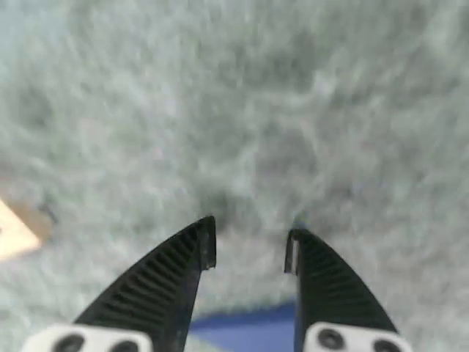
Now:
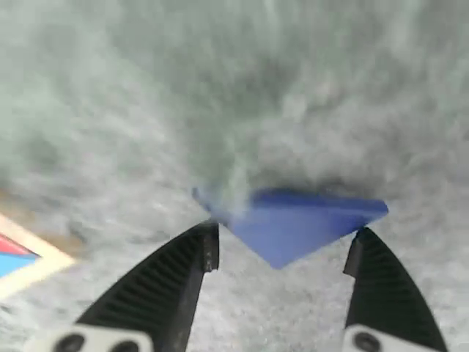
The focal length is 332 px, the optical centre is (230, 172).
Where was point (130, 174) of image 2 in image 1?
[128, 144]
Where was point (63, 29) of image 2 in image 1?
out of view
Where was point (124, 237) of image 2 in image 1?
[103, 223]
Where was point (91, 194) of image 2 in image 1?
[78, 163]
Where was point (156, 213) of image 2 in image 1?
[146, 197]
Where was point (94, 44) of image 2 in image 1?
out of view
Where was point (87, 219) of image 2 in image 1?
[66, 194]
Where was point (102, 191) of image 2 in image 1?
[92, 161]
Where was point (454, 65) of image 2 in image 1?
out of view
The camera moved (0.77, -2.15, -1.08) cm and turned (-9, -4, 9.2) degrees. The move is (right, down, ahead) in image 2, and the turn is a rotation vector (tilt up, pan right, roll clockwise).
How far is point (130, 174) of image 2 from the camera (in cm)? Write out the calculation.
Match in image 1: (128, 144)
Lens distortion: small
Without the rotation = (128, 144) rotated by (9, 4, -9.2) degrees = (144, 107)
Parallax in y = 107 − 174 = -67 px
Pixels from centre = 107 − 172 = -65 px
Depth = (focal length × move down − pixels from centre × move ahead) ÷ parallax = (332 × (-2.15) − (-65) × (-1.08)) ÷ (-67) = (-713.8 − 70.2) ÷ (-67) = -784 ÷ (-67) = 11.7 cm
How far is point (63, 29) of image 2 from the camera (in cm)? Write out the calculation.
Match in image 1: out of view, so can't triangulate
Estimated depth ≈ 8.5 cm
